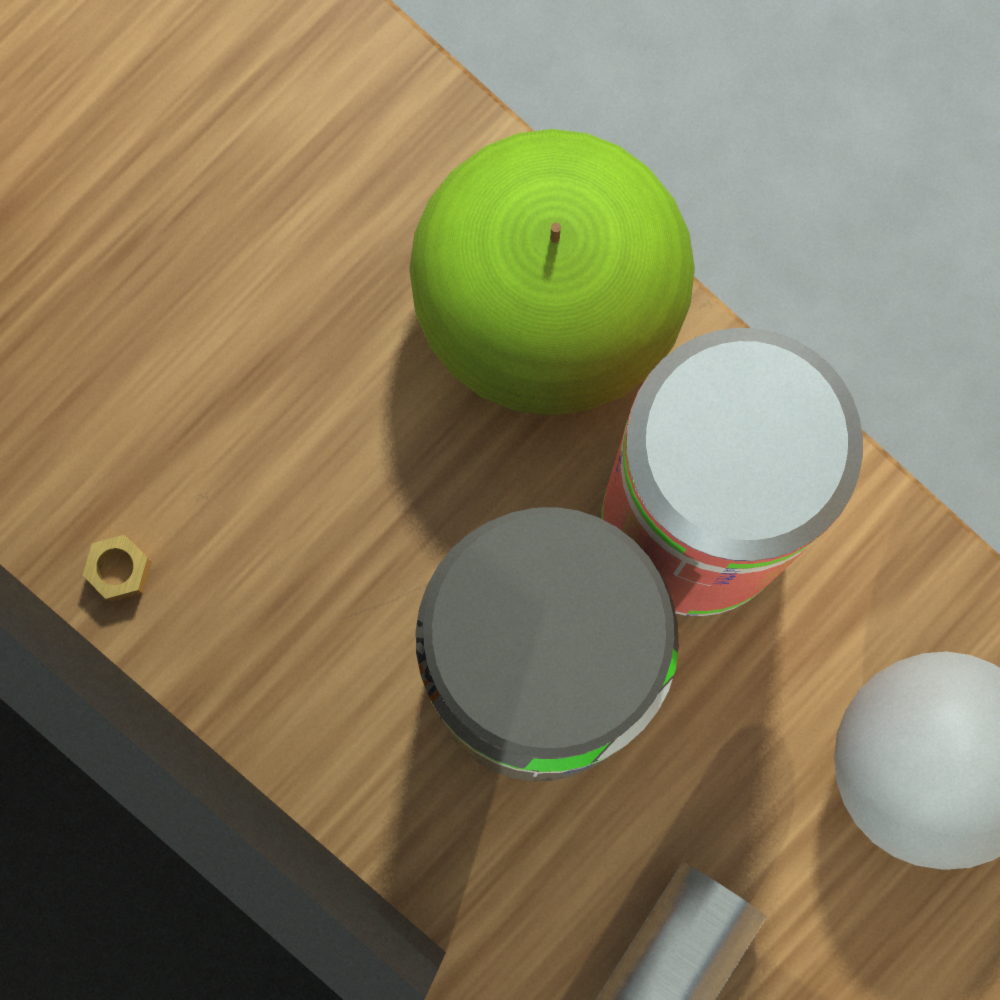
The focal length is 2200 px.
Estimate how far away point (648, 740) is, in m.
0.613
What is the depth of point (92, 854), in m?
0.605
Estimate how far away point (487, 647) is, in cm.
49.0
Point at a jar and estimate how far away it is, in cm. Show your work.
Position in the image: (546, 642)
Edges: (479, 527), (614, 752)
Apparent size = √((614 - 479)² + (752 - 527)²) = 262 px
Real size ≈ 6.1 cm
Distance from the camera = focal length · real size / apparent size = 2200 · 6.1 / 262 = 51.2 cm
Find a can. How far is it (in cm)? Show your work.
Position in the image: (734, 464)
Edges: (648, 376), (807, 547)
Apparent size = √((807 - 648)² + (547 - 376)²) = 233 px
Real size ≈ 5.2 cm
Distance from the camera = focal length · real size / apparent size = 2200 · 5.2 / 233 = 49.1 cm
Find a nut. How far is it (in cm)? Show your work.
Position in the image: (99, 558)
Edges: (92, 543), (141, 592)
Apparent size = √((141 - 92)² + (592 - 543)²) = 69 px
Real size ≈ 1.9 cm
Distance from the camera = focal length · real size / apparent size = 2200 · 1.9 / 69 = 60.6 cm
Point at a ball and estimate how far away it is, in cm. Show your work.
Position in the image: (925, 760)
Edges: (917, 655), (917, 865)
Apparent size = 865 - 655 = 210 px
Real size ≈ 5.4 cm
Distance from the camera = focal length · real size / apparent size = 2200 · 5.4 / 210 = 56.6 cm
